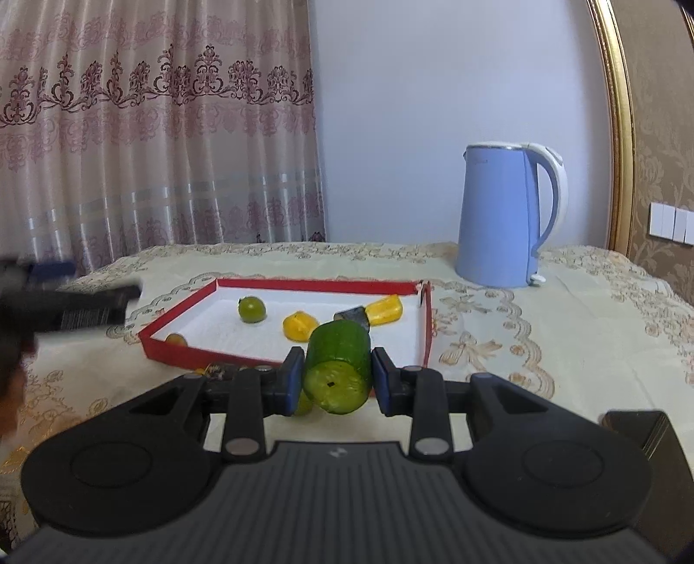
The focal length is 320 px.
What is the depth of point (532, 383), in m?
0.256
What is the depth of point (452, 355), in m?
0.315
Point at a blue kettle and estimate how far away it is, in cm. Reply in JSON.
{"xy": [499, 241], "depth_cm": 46.3}
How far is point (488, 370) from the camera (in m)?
0.288
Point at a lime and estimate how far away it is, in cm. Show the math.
Pixel: (251, 308)
Endpoints: (247, 296), (256, 322)
Span in pixels = sqrt((256 - 247)**2 + (322 - 296)**2) = 28 px
True span ~ 3.6 cm
Depth = focal length * true span / span in pixels = 320 * 3.6 / 28 = 41.1 cm
